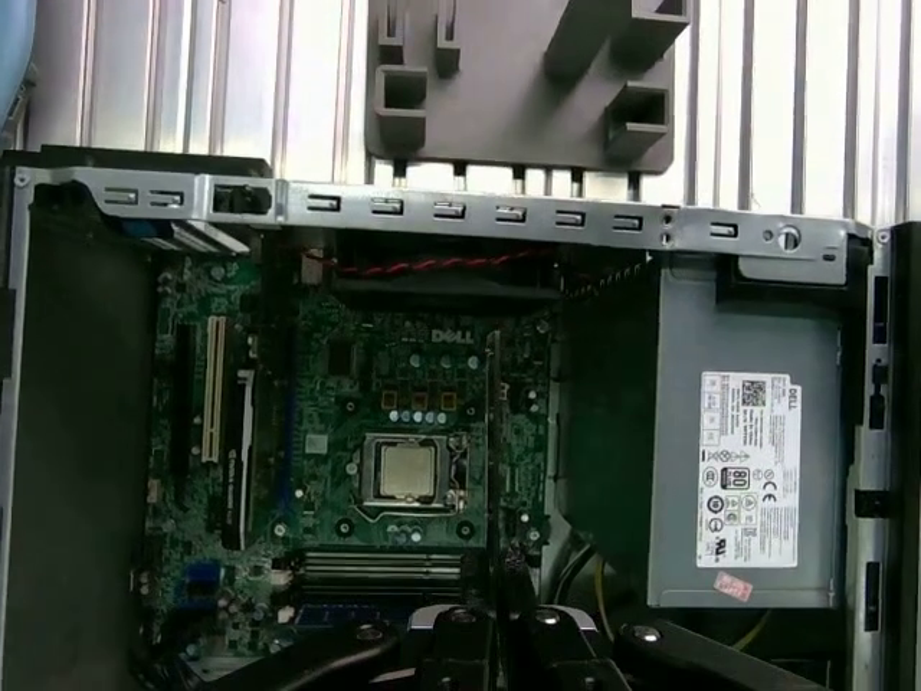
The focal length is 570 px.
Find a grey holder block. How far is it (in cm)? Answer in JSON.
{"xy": [400, 87], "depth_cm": 34.0}
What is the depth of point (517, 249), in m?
0.216
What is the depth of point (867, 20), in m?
0.402
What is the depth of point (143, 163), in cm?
22.4
